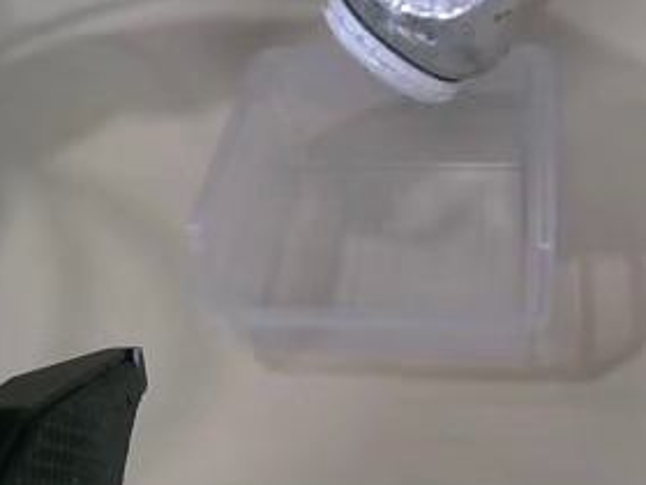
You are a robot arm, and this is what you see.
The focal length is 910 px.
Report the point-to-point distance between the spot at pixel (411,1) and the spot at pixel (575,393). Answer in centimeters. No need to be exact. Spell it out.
twelve centimetres
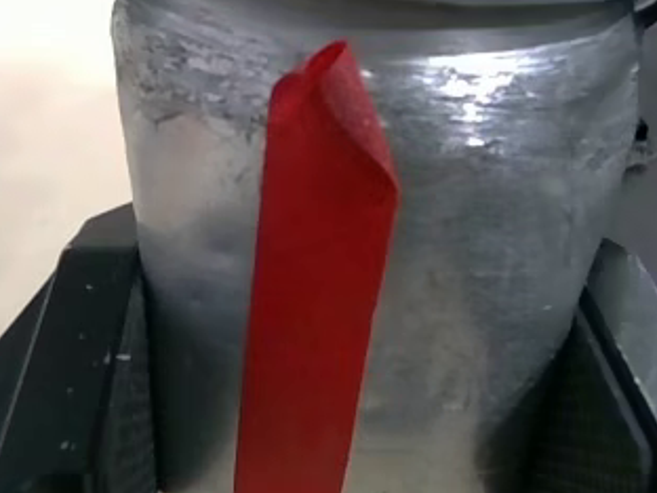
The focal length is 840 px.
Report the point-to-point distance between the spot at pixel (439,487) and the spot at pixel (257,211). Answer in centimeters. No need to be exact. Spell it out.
three centimetres
